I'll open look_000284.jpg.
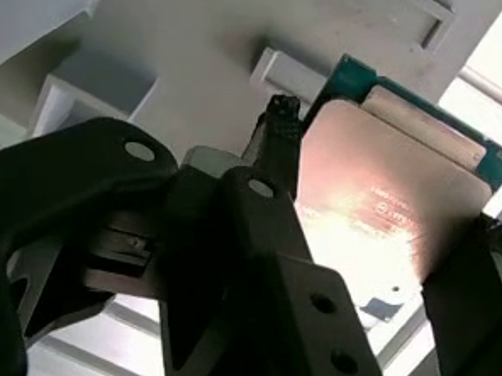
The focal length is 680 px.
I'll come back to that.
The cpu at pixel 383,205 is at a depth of 15 cm.
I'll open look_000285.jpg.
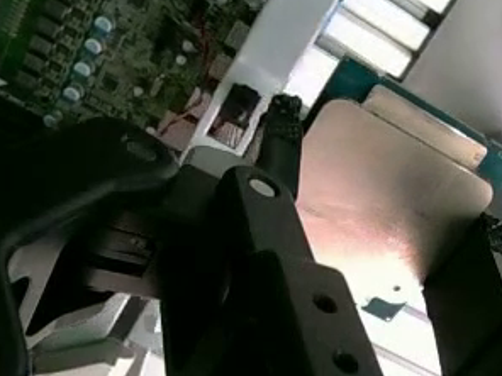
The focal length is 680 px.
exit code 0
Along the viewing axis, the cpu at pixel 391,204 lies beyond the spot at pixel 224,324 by 5 cm.
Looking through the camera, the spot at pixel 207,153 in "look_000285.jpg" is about 13 cm away.
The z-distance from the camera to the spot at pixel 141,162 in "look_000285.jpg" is 11 cm.
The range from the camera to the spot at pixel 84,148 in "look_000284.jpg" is 10 cm.
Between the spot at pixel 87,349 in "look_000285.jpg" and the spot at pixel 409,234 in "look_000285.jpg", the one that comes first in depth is the spot at pixel 409,234 in "look_000285.jpg".
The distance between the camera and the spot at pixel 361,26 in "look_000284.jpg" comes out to 27 cm.
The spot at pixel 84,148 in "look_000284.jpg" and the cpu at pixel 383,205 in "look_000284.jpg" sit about 7 cm from each other.
